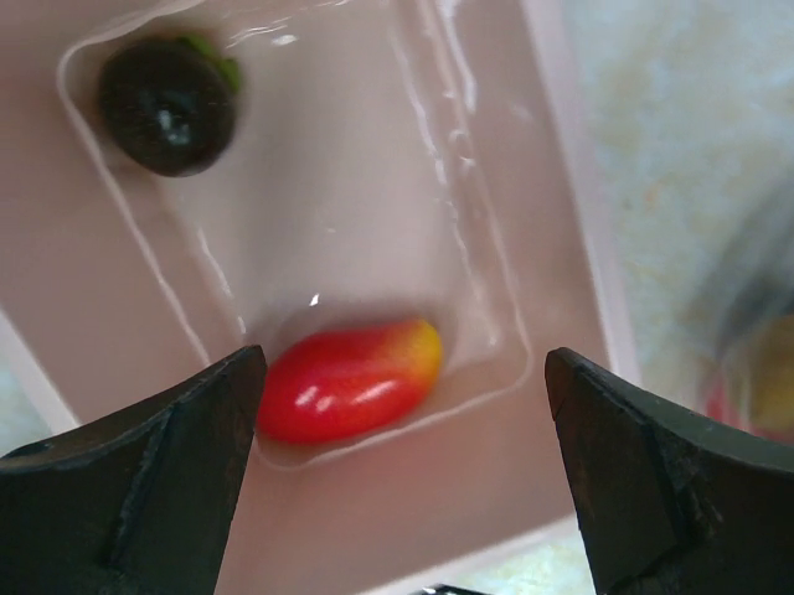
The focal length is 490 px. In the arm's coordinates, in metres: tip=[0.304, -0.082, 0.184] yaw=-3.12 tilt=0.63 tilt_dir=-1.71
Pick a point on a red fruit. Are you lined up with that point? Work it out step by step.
Red fruit: at (340, 384)
Going straight down, the gripper lands at: (380, 262)
Gap right in the image ≈ -0.027 m
Gap up in the image ≈ -0.060 m
Image right, in the arm's axes = (cos(yaw), sin(yaw)) = (cos(-3.12), sin(-3.12)) = (-1.000, -0.022)
Image up, in the arm's axes = (-sin(yaw), cos(yaw)) = (0.022, -1.000)
Move = gap right × image right + gap up × image up = -0.027 × (-1.000, -0.022) + (-0.060) × (0.022, -1.000) = (0.026, 0.061) m
Goal = tip + move = (0.304, -0.082) + (0.026, 0.061) = (0.330, -0.021) m
Length of the move = √(0.026² + 0.061²) = 0.066 m
Lined up (within 0.02 m)? 0.066 ≥ 0.02, so no
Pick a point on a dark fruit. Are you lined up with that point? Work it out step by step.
Dark fruit: at (166, 98)
Going straight down, the gripper lands at: (380, 262)
Gap right in the image ≈ -0.100 m
Gap up in the image ≈ 0.091 m
Image right, in the arm's axes = (cos(yaw), sin(yaw)) = (cos(-3.12), sin(-3.12)) = (-1.000, -0.022)
Image up, in the arm's axes = (-sin(yaw), cos(yaw)) = (0.022, -1.000)
Move = gap right × image right + gap up × image up = -0.100 × (-1.000, -0.022) + 0.091 × (0.022, -1.000) = (0.102, -0.089) m
Goal = tip + move = (0.304, -0.082) + (0.102, -0.089) = (0.406, -0.171) m
Length of the move = √(0.102² + (-0.089)²) = 0.135 m
Lined up (within 0.02 m)? 0.135 ≥ 0.02, so no
